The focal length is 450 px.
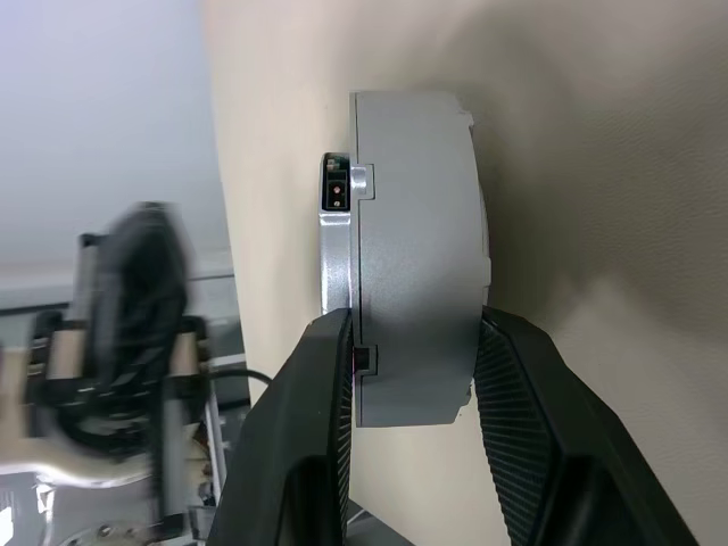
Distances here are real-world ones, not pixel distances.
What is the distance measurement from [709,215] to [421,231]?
53mm

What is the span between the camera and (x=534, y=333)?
7.7 centimetres

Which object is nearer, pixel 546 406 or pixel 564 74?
pixel 546 406

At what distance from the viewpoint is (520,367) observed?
70 millimetres

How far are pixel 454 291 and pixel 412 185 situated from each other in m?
0.02

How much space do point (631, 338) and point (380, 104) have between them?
7.7 cm

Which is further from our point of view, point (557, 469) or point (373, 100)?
point (373, 100)

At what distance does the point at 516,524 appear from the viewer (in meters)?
0.07

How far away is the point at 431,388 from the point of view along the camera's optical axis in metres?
0.09

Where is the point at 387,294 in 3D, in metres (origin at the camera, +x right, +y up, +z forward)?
(0.004, -0.004, 0.085)

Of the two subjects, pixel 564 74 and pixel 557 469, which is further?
pixel 564 74

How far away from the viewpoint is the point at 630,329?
3.84 inches

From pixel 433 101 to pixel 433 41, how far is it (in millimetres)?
59

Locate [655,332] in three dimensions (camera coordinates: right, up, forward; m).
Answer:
(0.062, -0.012, 0.093)

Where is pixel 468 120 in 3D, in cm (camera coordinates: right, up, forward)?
(2.3, 3.4, 9.6)

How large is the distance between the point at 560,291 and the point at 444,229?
44 mm

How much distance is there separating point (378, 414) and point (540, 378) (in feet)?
0.14

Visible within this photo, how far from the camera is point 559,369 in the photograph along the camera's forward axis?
0.231 ft

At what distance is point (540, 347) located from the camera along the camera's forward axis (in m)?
0.07

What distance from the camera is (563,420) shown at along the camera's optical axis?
0.06 metres

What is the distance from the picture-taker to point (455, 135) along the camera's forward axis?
0.307 ft
